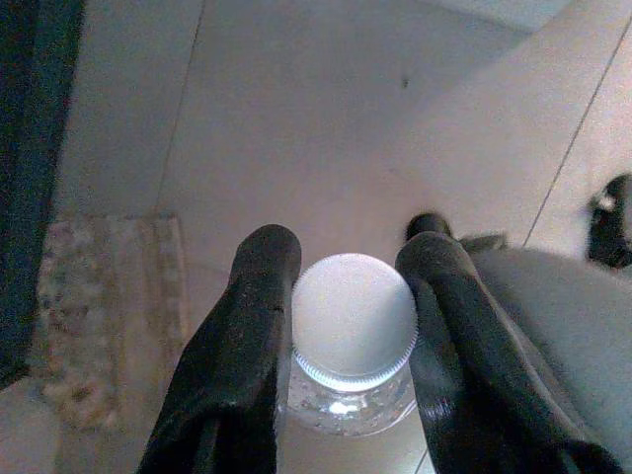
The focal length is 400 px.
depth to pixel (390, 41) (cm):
58.1
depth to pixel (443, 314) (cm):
7.7
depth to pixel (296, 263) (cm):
9.7
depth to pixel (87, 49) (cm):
63.4
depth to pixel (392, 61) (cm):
58.5
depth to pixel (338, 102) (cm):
60.5
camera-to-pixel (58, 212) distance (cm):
68.2
